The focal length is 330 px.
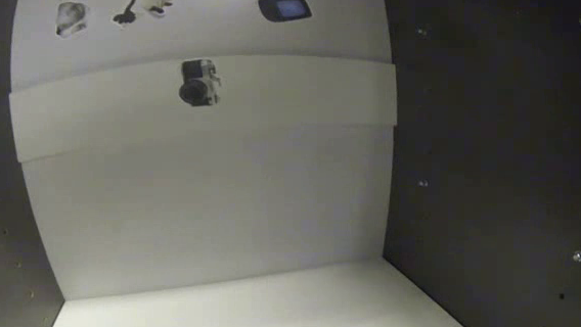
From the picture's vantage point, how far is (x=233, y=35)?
275 millimetres

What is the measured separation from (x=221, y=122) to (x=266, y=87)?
0.173ft

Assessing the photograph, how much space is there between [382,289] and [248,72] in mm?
259

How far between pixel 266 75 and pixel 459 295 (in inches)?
10.58

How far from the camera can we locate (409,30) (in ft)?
0.919

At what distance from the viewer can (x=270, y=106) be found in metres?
0.287

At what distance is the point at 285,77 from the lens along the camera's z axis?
11.32 inches

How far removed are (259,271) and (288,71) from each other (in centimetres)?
22.3

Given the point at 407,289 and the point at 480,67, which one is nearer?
the point at 480,67

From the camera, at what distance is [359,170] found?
12.76 inches

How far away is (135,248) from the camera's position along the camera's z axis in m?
0.268

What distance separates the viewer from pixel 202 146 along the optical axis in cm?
27.5

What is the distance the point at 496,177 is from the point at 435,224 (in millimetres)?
87

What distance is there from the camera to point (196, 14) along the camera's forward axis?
26.7 cm

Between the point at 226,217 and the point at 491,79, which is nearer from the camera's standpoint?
the point at 491,79

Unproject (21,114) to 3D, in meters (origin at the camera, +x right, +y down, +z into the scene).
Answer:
(-0.228, -0.070, 0.217)

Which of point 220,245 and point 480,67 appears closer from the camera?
point 480,67

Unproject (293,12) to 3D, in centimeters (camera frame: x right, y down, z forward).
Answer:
(0.8, -17.1, 29.0)

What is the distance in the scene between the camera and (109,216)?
0.257 metres

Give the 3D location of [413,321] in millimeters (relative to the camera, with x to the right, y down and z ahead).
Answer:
(110, 142, 232)

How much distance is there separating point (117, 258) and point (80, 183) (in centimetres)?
8.9
